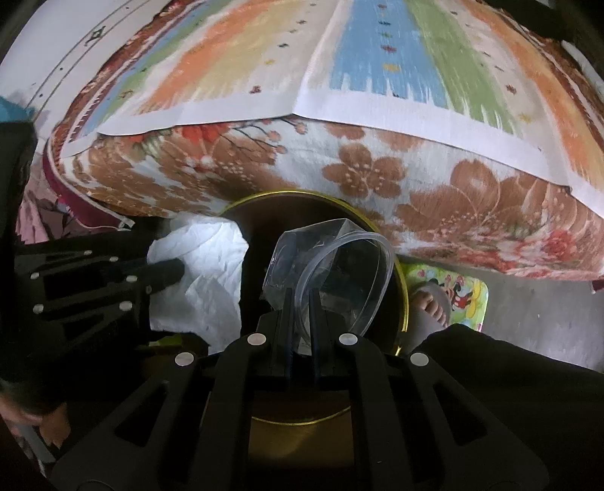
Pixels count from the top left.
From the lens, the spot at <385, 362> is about 6.9 centimeters away.
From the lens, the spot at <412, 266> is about 44.3 centimeters away.
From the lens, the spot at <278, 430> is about 19.7 centimeters away.
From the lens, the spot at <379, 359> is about 6.7 centimeters away.
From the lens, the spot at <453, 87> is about 17.4 centimeters away.
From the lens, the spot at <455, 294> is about 40.0 centimeters away.
